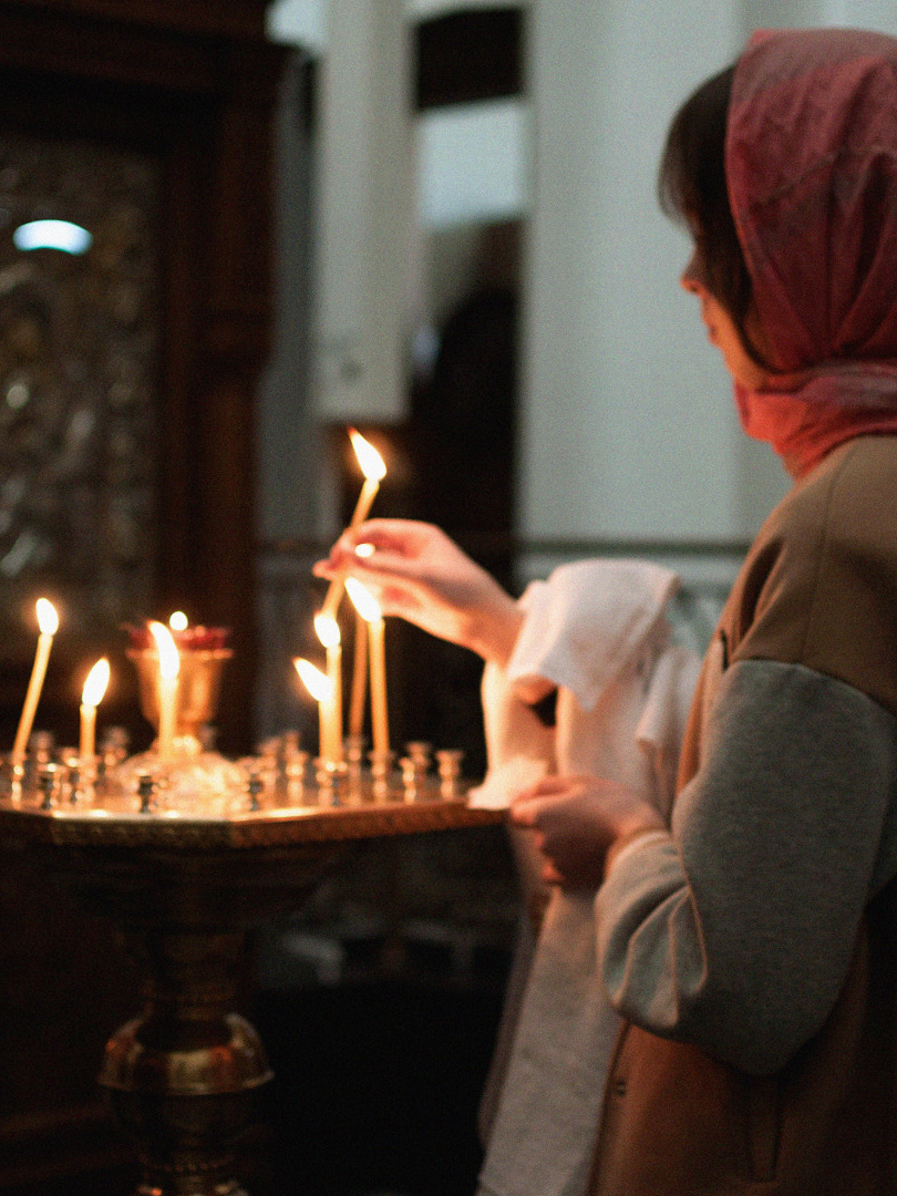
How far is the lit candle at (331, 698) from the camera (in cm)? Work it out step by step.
Opposite edges: (327, 616), (332, 762)
True size ≈ 17.3 cm
Apparent size = sqrt((332 - 327)^2 + (762 - 616)^2) = 146 px
Focal length ≈ 1710 px
Depth = focal length * true size / apparent size = 1710 * 17.3 / 146 = 202.6 cm
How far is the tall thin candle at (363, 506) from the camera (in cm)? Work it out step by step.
Opposite edges: (362, 435), (334, 616)
True size ≈ 20.8 cm
Apparent size = sqrt((362 - 334)^2 + (616 - 435)^2) = 183 px
Depth = focal length * true size / apparent size = 1710 * 20.8 / 183 = 194.4 cm
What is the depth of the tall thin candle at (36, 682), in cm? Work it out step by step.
Opposite edges: (49, 599), (22, 763)
True size ≈ 19.4 cm
Apparent size = sqrt((49 - 22)^2 + (763 - 599)^2) = 166 px
Depth = focal length * true size / apparent size = 1710 * 19.4 / 166 = 199.8 cm
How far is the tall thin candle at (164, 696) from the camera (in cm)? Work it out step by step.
Opposite edges: (160, 622), (171, 755)
True size ≈ 16.0 cm
Apparent size = sqrt((171 - 160)^2 + (755 - 622)^2) = 133 px
Depth = focal length * true size / apparent size = 1710 * 16.0 / 133 = 205.7 cm
